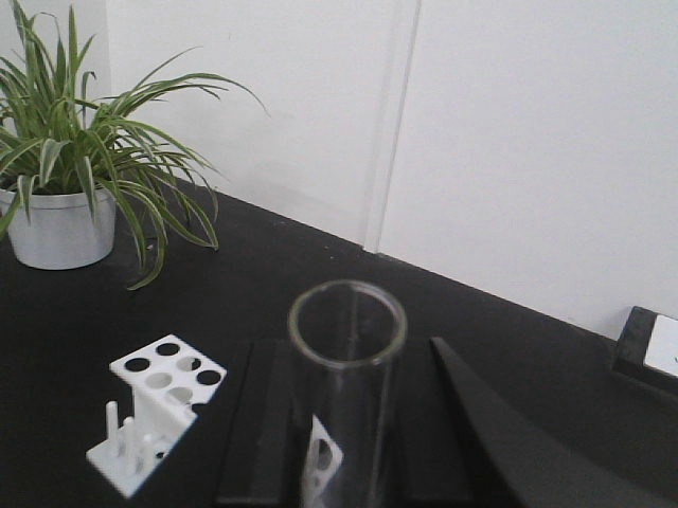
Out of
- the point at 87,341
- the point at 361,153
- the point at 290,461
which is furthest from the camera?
the point at 361,153

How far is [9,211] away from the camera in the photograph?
2.296ft

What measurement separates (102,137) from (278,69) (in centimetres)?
37.2

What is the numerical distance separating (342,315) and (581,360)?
75.5 cm

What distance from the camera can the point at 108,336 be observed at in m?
0.670

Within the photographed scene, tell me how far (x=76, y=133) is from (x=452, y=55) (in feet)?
1.838

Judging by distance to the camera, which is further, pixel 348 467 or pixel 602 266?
pixel 602 266

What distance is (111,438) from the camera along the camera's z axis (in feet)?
1.628

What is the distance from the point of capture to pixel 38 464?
0.492 metres

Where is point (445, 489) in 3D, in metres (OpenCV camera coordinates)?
(0.016, 0.037, 0.077)

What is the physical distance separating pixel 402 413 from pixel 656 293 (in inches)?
31.96

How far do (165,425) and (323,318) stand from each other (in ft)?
1.400

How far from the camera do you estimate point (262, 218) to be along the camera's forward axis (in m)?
1.060

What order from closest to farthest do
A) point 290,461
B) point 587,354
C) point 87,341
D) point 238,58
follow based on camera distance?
point 290,461
point 87,341
point 587,354
point 238,58

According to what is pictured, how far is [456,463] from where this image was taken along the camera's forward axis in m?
0.083

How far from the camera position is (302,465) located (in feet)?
0.293

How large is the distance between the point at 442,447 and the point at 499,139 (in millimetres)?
786

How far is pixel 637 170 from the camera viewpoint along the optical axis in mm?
731

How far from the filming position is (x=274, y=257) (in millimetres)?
916

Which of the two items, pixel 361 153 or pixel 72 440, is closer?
pixel 72 440

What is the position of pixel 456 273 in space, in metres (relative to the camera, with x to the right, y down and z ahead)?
(0.206, 0.065, 0.923)

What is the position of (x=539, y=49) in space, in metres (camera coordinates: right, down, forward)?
(0.284, -0.266, 0.748)

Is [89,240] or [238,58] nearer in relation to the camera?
[89,240]
